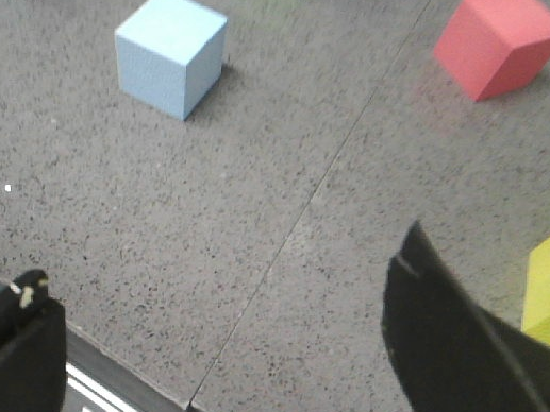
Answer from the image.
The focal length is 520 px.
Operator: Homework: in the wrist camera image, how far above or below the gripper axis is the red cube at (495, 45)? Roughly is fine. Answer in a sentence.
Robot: To line the gripper up with the red cube at (495, 45) in its own frame, it must move 0.01 meters up.
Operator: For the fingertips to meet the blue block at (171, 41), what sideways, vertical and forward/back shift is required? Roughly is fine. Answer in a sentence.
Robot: In gripper coordinates, the offset from the fingertips to the blue block at (171, 41) is 0.03 meters to the left, 0.02 meters up and 0.27 meters forward.
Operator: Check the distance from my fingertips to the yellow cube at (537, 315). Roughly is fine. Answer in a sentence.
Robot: The straight-line distance between the gripper tips and the yellow cube at (537, 315) is 0.29 meters.
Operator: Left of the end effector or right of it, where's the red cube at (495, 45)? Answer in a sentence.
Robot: Relative to the gripper, the red cube at (495, 45) is on the right.
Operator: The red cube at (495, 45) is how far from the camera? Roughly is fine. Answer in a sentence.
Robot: The camera sees the red cube at (495, 45) at a depth of 0.41 meters.
